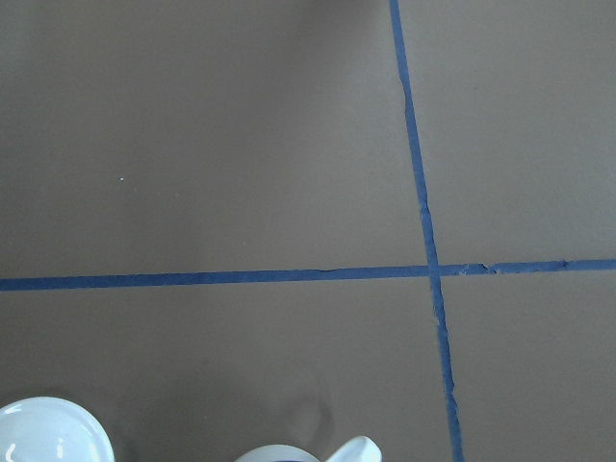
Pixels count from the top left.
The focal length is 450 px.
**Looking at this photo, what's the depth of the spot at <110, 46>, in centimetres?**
41.8

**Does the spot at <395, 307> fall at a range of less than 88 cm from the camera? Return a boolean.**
True

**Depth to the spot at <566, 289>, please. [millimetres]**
405

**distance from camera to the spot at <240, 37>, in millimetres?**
438

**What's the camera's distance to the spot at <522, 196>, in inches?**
16.8

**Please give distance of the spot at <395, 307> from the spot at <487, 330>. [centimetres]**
8.3

